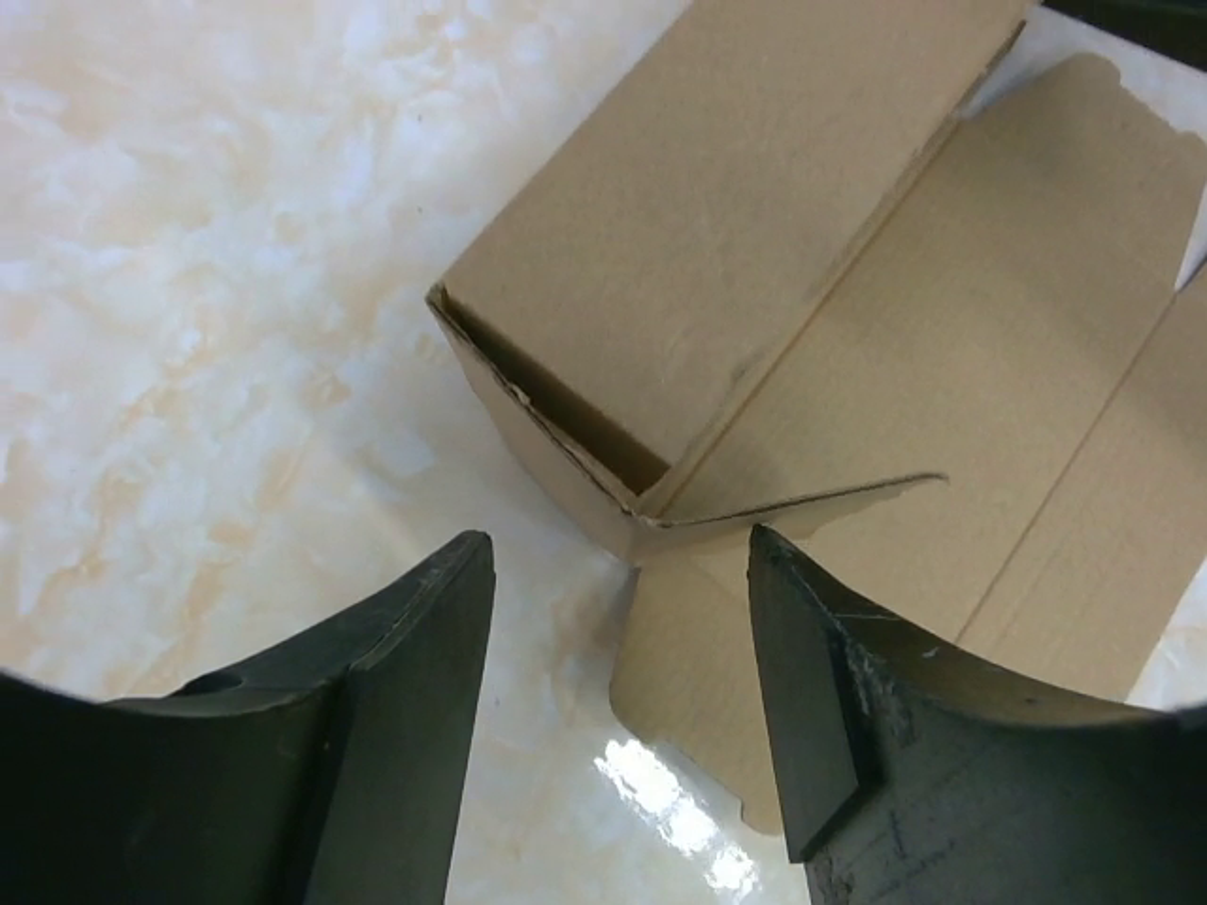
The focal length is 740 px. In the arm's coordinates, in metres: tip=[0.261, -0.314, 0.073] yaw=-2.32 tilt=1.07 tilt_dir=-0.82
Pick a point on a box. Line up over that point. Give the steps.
Box: at (789, 296)
Where the gripper would land: (594, 562)
Gap right in the picture ≈ 0.023 m
Gap up in the picture ≈ 0.037 m
Picture right, in the arm's axes = (cos(yaw), sin(yaw)) = (cos(-2.32), sin(-2.32)) = (-0.681, -0.732)
Picture up, in the arm's axes = (-sin(yaw), cos(yaw)) = (0.732, -0.681)
Move = gap right × picture right + gap up × picture up = 0.023 × (-0.681, -0.732) + 0.037 × (0.732, -0.681) = (0.011, -0.042) m
Target = tip + move = (0.261, -0.314) + (0.011, -0.042) = (0.272, -0.356) m
Distance to move = √(0.011² + (-0.042)²) = 0.043 m
Lined up before the move (within 0.02 m)? 0.043 ≥ 0.02, so no
